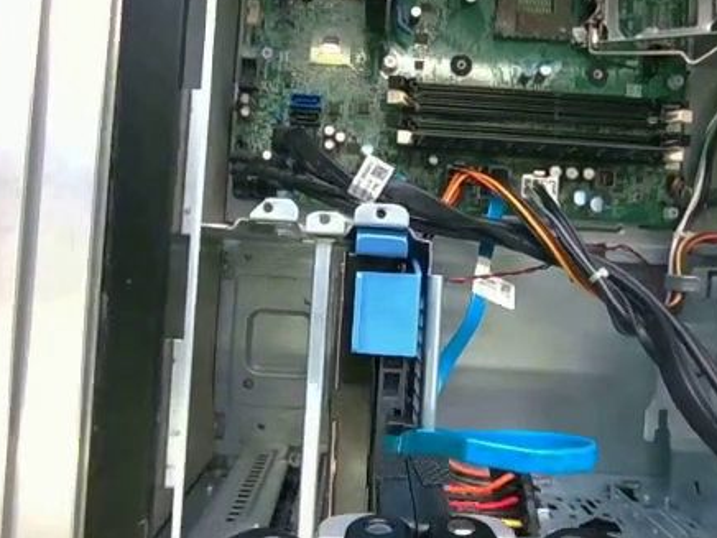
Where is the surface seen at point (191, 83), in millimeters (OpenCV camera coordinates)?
(-50, -56, 195)

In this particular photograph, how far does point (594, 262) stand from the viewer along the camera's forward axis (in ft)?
0.968

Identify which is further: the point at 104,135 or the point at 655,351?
the point at 104,135

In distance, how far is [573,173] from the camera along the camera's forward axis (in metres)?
0.338

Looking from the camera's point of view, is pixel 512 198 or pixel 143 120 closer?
pixel 143 120

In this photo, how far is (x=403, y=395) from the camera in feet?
0.703

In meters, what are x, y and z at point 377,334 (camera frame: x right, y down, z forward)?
(0.006, 0.021, 0.208)

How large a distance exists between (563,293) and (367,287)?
19.8cm

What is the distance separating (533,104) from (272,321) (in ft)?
0.605

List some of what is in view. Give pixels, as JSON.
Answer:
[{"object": "looped blue cable", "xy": [495, 446]}]

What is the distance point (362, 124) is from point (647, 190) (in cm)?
15.9

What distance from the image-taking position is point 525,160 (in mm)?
341

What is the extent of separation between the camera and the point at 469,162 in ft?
1.116

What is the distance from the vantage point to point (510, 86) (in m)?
0.348

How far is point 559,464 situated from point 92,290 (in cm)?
27.0

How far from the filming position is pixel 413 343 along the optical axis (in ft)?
0.686

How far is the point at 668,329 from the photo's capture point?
0.272 metres

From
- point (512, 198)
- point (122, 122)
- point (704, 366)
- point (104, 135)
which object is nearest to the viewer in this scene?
point (122, 122)
